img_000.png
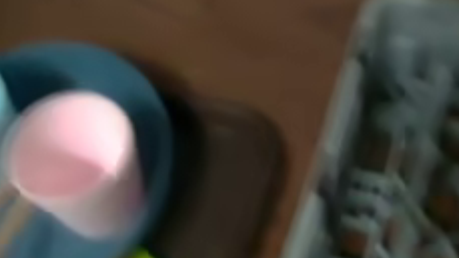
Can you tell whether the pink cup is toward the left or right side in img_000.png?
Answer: left
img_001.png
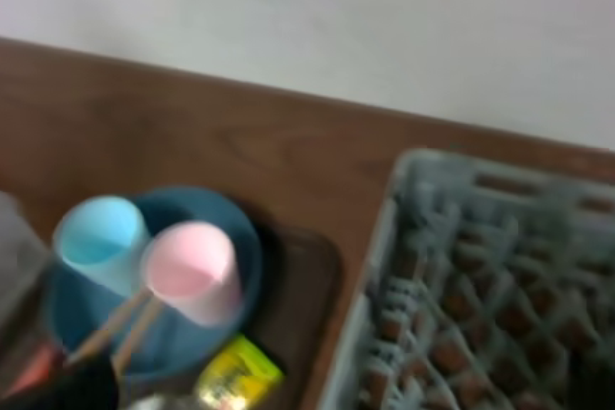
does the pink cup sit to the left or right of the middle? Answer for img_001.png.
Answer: left
